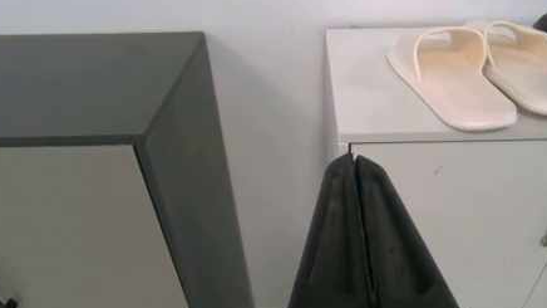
- From the camera's point of view, is the surface at (507, 3) more than 1200 mm away? Write 1 for yes and 0 for no.
- 0
- Along the optical axis, what's the offset from the surface at (82, 25) to the surface at (270, 209)?
- 225 mm.
- Which is nearer to the camera, would you say: the surface at (274, 302) or the surface at (43, 298)?
- The surface at (43, 298).
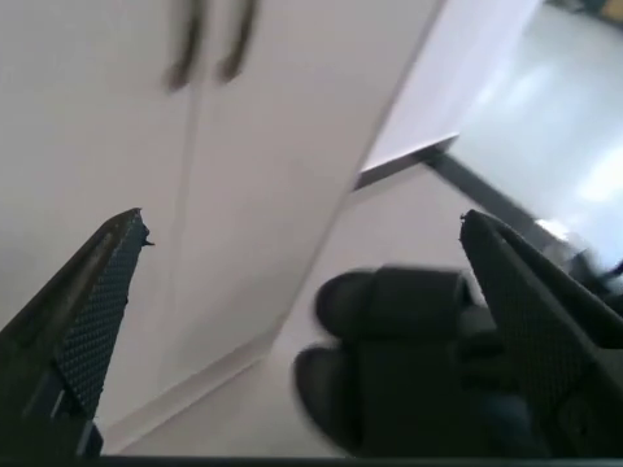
- From the camera's point of view, is the surface at (151, 304) more than 1000 mm away? Write 1 for yes and 0 for no.
- 0
- Along the optical axis, what's the offset from the surface at (151, 97) to the surface at (266, 263)?
- 283 mm.
- Which is nearer to the camera, would you say: the surface at (223, 436) or the surface at (160, 389)?
- The surface at (160, 389).
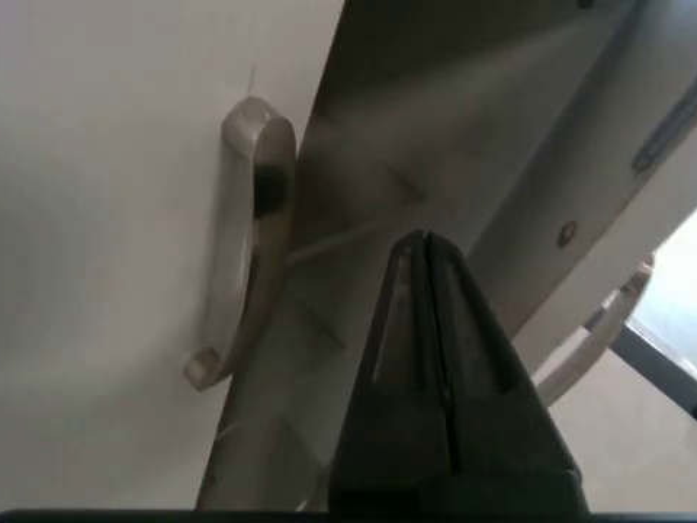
- From the camera's point of view, is the surface at (597, 417) more than 2100 mm away? Write 1 for yes and 0 for no.
- 0
- Along the optical axis, what's the offset from the surface at (654, 499) to the surface at (693, 424)?
- 206 mm.
